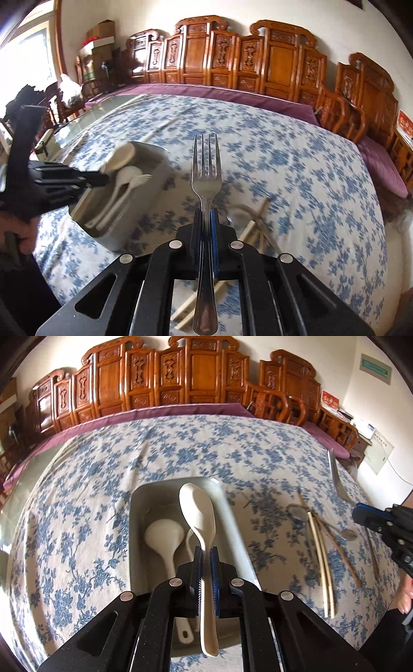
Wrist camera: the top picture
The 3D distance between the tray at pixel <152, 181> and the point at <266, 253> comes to 8.5 in.
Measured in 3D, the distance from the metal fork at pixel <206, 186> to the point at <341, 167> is 17.2 in.
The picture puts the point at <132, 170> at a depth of 11.9 in.
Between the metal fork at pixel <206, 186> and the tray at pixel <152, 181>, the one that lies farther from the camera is the tray.
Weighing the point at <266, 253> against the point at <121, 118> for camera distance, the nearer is the point at <266, 253>.
